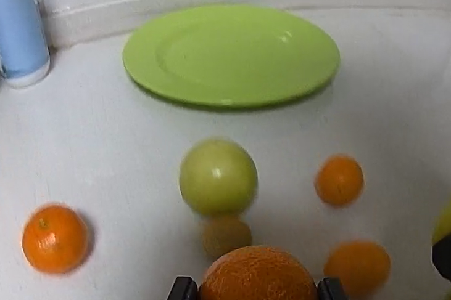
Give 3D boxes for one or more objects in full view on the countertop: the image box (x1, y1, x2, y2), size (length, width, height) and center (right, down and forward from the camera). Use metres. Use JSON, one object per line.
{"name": "green apple", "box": [179, 138, 257, 216], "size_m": [0.043, 0.033, 0.044], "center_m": [-0.004, 0.024, 0.230]}

